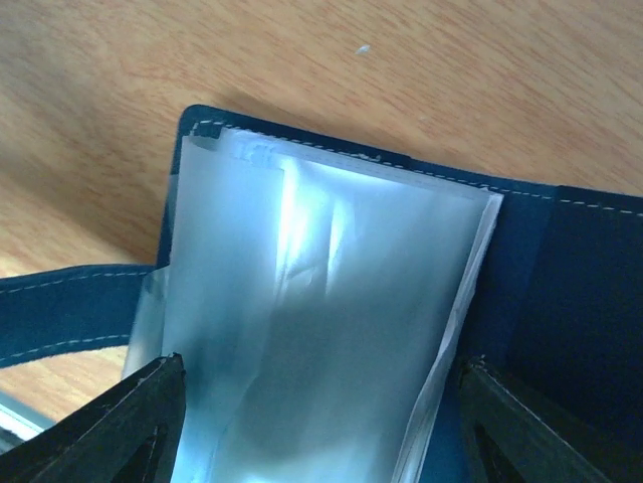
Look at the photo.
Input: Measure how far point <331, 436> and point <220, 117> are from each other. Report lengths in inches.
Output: 3.4 in
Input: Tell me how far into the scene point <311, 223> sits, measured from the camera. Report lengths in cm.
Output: 9.1 cm
